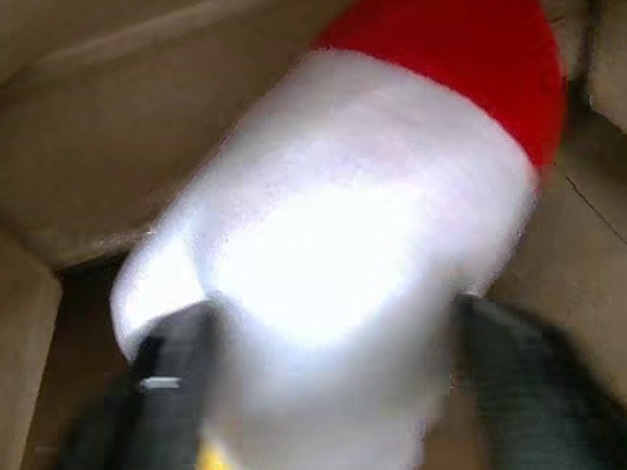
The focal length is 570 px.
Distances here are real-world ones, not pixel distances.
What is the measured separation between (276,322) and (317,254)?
1.4 centimetres

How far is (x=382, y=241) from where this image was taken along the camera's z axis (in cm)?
10.0

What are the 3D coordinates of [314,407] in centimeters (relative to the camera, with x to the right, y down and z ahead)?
(0.0, 3.1, 10.3)

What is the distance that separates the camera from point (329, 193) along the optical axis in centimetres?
10.0

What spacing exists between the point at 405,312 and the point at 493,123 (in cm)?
4.4

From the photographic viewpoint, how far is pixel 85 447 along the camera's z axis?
67 millimetres

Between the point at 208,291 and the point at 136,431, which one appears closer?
the point at 136,431

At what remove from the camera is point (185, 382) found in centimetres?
7.7

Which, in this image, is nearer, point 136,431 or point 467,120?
point 136,431

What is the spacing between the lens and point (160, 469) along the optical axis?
0.07 metres

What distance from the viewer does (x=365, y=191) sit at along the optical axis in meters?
0.10

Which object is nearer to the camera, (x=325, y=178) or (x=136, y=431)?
(x=136, y=431)

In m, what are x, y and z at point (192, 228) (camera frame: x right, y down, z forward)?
(-0.023, -0.001, 0.108)

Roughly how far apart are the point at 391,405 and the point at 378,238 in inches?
1.27

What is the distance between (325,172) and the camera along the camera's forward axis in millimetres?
101

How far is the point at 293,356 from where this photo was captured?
3.96 inches

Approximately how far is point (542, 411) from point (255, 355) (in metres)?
0.05
